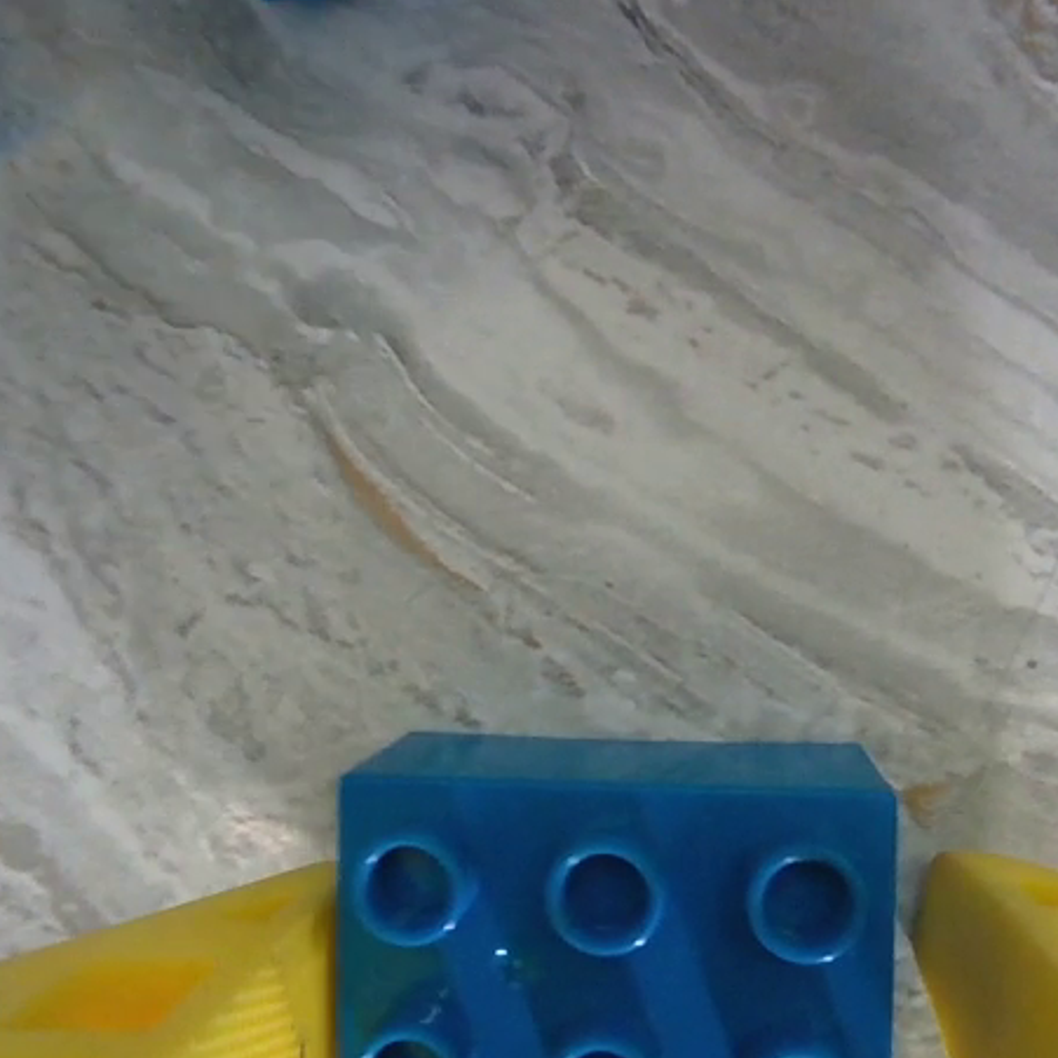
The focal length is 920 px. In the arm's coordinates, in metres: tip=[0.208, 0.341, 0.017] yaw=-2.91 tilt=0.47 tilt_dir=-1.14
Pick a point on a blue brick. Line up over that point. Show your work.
Blue brick: pixel (589, 927)
Going straight down, the gripper lands at: (658, 901)
Error right in the image ≈ -0.004 m
Error up in the image ≈ 0.005 m, ignoring height (the point only appears below the landing spot because of the viewpoint)
Image right, in the arm's axes = (cos(yaw), sin(yaw)) = (cos(-2.91), sin(-2.91)) = (-0.973, -0.230)
Image up, in the arm's axes = (-sin(yaw), cos(yaw)) = (0.230, -0.973)
Move = error right × image right + error up × image up = -0.004 × (-0.973, -0.230) + 0.005 × (0.230, -0.973) = (0.005, -0.004) m
New position = tip + move = (0.208, 0.341) + (0.005, -0.004) = (0.213, 0.337) m
Distance to move = √(0.005² + (-0.004)²) = 0.006 m
Lined up to begin with (within 0.02 m)? 0.006 < 0.02, so yes
